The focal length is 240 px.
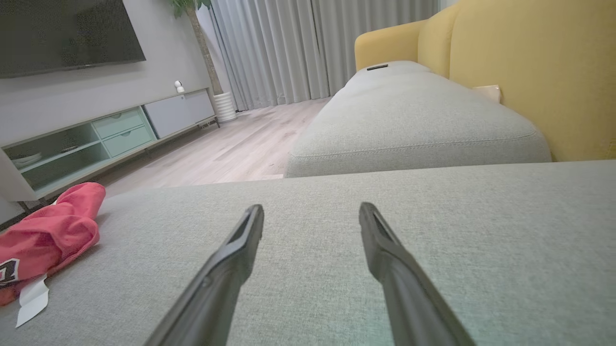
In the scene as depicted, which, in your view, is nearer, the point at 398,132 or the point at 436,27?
the point at 398,132

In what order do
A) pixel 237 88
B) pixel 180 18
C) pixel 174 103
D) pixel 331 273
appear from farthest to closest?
pixel 237 88 > pixel 180 18 > pixel 174 103 > pixel 331 273

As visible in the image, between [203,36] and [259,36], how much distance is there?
30.59 inches

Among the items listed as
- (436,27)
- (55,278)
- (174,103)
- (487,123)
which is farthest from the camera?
(174,103)

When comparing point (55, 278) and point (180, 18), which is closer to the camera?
point (55, 278)

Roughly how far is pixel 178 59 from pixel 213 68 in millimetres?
420

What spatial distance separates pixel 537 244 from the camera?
6.22 inches

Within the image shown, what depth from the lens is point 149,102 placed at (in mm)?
2100

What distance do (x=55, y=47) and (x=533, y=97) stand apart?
2812 millimetres

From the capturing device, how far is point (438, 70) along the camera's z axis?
4.497 ft

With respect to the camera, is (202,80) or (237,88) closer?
(202,80)

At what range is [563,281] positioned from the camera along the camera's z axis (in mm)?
131

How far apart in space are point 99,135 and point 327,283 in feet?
7.48

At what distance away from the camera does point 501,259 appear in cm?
15.3

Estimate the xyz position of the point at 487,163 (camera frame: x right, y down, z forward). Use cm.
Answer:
(34.3, -5.7, 44.9)

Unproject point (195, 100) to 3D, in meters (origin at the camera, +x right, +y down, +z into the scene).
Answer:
(-1.268, -1.042, 2.643)

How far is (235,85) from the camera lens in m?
3.81

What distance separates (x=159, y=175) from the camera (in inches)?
69.73

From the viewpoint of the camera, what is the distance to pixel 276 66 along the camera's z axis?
3511 mm

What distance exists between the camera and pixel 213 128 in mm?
3086

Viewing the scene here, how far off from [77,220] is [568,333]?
0.42 m

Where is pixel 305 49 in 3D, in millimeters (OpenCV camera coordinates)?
(-46, -2020, 3305)

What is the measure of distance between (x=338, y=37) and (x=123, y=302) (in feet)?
12.19
